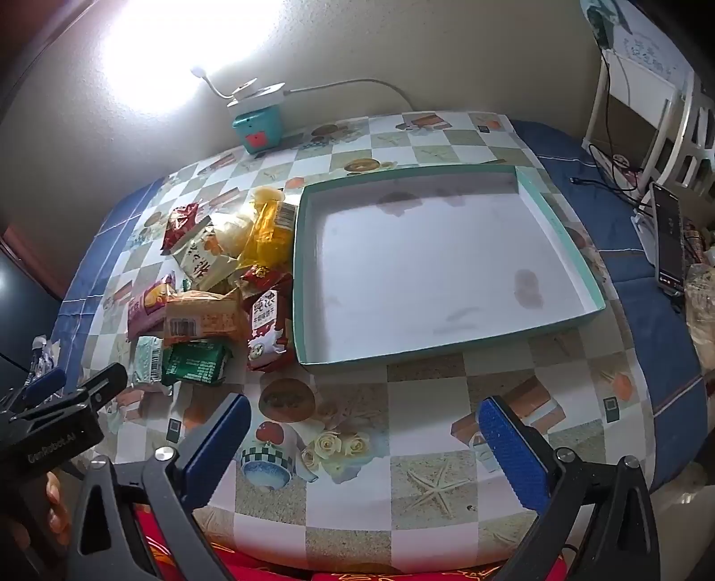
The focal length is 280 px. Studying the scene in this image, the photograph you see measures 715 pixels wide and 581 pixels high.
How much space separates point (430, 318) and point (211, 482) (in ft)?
0.704

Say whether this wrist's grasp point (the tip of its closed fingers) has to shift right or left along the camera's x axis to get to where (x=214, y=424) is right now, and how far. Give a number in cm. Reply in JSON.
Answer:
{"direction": "left", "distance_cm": 5.1}

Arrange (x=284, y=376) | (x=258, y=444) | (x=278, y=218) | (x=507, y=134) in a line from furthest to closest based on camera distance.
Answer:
1. (x=507, y=134)
2. (x=278, y=218)
3. (x=284, y=376)
4. (x=258, y=444)

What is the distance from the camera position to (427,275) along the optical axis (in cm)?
26.4

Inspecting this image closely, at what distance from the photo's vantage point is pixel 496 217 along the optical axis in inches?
11.47

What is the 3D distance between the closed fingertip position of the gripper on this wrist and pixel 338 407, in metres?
0.101

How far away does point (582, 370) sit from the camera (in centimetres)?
19.7

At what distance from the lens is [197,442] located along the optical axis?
0.226 feet

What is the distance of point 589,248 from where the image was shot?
25.6cm

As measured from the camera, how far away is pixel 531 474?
0.060 m

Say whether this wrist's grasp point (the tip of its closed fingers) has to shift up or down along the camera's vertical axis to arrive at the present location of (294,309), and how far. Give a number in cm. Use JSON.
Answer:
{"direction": "up", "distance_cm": 4.1}

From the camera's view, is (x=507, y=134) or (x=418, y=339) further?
(x=507, y=134)

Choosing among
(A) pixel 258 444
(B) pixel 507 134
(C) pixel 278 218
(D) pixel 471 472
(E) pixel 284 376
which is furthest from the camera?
(B) pixel 507 134

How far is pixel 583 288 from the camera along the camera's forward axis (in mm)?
221

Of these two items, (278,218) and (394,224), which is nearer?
(278,218)

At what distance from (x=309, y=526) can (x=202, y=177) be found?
24.51 inches

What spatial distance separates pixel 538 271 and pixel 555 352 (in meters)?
0.092

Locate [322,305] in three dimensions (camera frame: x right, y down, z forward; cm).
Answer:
(-3.8, -0.9, 26.4)

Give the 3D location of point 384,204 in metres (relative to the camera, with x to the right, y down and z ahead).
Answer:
(0.026, -0.136, 0.320)

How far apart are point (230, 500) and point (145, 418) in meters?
0.148

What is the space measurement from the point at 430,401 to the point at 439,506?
8.7 cm

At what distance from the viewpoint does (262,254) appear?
0.273 meters

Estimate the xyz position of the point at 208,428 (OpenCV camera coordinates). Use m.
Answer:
(-0.051, 0.038, 0.076)

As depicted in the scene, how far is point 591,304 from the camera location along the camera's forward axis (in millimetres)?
211

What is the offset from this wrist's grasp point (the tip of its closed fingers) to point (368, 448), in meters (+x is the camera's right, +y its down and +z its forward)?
(0.003, 0.069, 0.069)

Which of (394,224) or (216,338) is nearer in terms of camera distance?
(216,338)

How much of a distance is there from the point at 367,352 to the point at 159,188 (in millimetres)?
667
